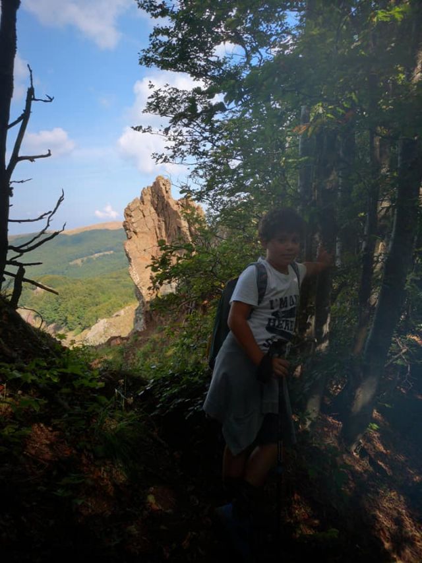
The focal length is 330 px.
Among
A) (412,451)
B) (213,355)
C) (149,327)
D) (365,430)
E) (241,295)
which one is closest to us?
(241,295)

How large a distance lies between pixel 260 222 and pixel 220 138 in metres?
5.09

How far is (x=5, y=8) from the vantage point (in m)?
3.35

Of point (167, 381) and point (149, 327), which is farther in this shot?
point (149, 327)

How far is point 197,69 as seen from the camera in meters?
6.24

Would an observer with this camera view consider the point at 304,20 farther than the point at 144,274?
No

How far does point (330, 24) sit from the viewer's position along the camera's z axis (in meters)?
3.42

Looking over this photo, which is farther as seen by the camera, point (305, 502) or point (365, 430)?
point (365, 430)

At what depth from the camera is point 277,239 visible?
239 centimetres

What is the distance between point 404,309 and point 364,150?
10.6 feet

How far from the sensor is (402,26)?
3291mm

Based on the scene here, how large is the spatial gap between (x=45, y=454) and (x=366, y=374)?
4.04m

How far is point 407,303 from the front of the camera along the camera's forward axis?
239 inches

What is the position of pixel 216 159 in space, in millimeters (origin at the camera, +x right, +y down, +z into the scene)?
(125, -2718, 7266)

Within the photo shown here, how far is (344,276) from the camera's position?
5.01 meters

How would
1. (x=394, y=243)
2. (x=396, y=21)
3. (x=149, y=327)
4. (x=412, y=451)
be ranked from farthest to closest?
(x=149, y=327)
(x=412, y=451)
(x=394, y=243)
(x=396, y=21)

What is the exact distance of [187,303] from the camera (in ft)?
19.4

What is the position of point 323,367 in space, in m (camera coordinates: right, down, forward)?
(1.42, 1.09, 4.13)

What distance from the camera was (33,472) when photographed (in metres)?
2.05

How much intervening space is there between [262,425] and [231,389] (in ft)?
1.29

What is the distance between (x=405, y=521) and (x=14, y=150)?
655 centimetres

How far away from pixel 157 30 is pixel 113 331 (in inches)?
1630

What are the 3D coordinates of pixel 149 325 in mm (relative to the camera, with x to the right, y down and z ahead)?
(-5442, 3900, 28781)
